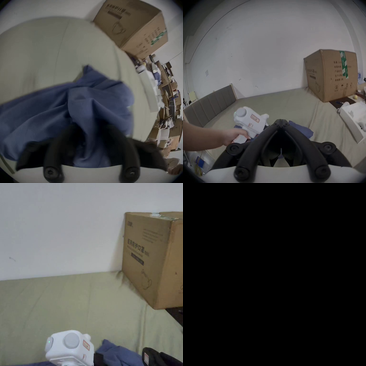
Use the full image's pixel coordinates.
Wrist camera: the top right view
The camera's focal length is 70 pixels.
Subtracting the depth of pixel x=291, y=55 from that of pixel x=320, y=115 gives -58 cm.
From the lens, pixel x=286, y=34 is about 88 cm away.
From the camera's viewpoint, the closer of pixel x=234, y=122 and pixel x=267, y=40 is pixel x=234, y=122.
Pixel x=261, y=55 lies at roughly 107 cm from the camera.
